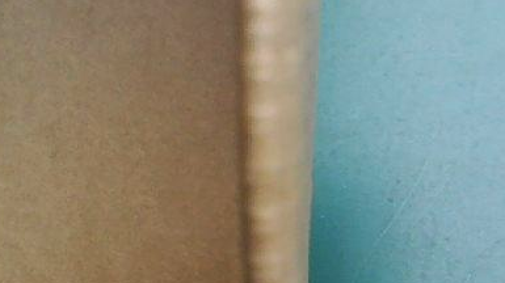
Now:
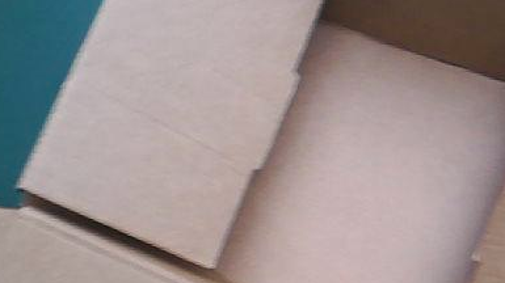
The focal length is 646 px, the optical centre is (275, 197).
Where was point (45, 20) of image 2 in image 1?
out of view
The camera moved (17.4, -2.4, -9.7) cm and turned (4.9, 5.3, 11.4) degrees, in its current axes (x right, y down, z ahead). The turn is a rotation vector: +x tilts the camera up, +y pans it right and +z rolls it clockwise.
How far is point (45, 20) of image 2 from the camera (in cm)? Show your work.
In image 1: out of view, so can't triangulate
Depth by eye ≈ 46.0 cm
